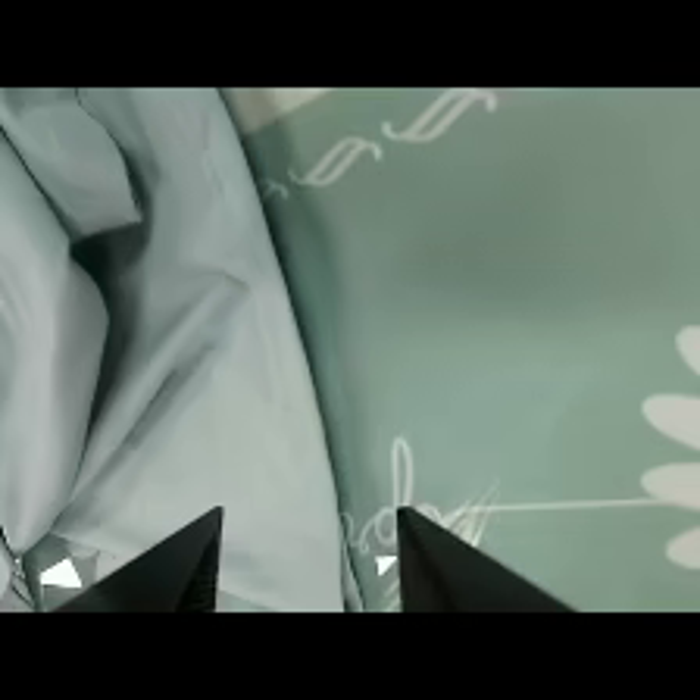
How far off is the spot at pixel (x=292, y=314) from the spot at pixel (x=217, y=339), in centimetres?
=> Around 4.1 centimetres
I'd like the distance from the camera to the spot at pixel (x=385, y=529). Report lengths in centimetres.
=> Around 26.5 centimetres
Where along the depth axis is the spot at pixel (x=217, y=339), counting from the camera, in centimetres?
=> Around 27.8 centimetres
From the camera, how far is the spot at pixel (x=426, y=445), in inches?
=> Around 9.4 inches
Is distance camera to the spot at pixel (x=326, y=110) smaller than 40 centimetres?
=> Yes
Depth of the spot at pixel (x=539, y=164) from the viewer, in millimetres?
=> Around 184 millimetres
